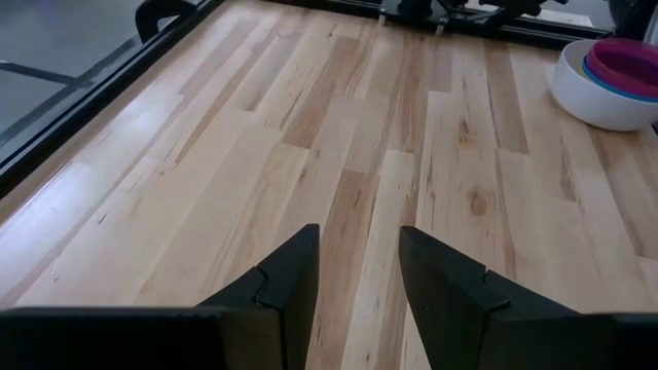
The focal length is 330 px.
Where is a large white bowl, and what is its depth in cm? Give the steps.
Location: (613, 112)
Edge pixels: (560, 56), (635, 130)
Apparent size = √((635 − 560)² + (130 − 56)²) = 105 px
Actual size ≈ 14.0 cm
Distance = focal length × actual size / apparent size = 330 × 14.0 / 105 = 44.0 cm
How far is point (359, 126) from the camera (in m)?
0.430
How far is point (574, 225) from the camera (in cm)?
34.8
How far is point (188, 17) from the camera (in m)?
0.570
